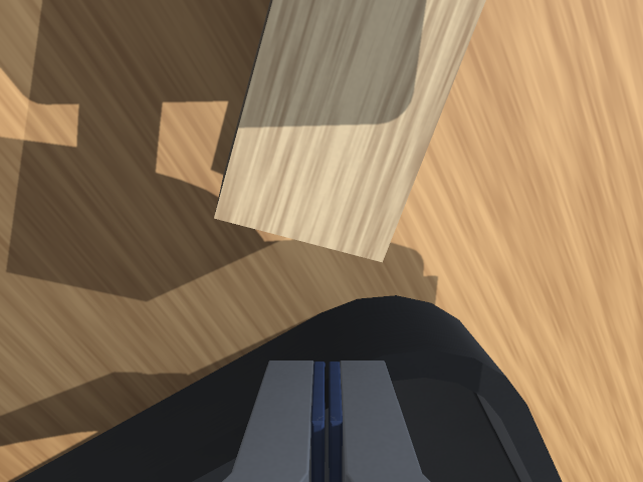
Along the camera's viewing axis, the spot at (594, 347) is 0.140 metres out.
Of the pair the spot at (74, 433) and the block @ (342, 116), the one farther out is the spot at (74, 433).
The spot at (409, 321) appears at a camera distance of 0.111 metres.
